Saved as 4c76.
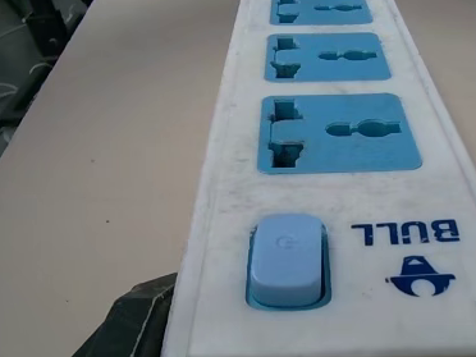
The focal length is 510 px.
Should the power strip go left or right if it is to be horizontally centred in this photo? Left.
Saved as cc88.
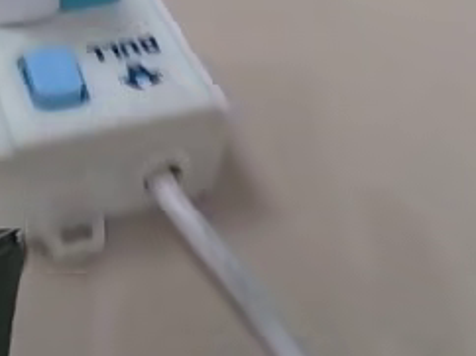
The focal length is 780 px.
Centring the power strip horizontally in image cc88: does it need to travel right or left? Right.
